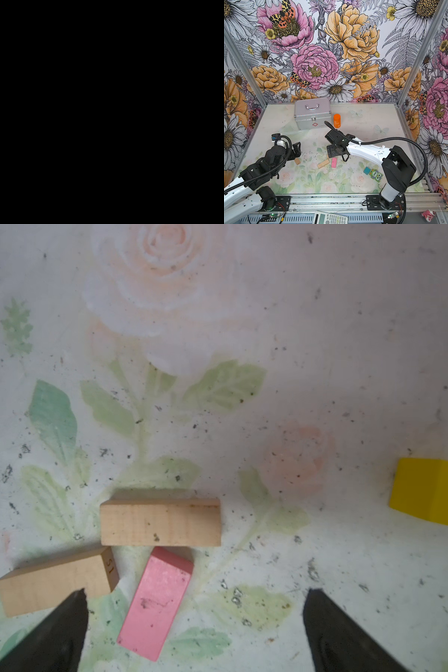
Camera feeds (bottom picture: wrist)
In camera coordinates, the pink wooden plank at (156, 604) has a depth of 15.9 cm.
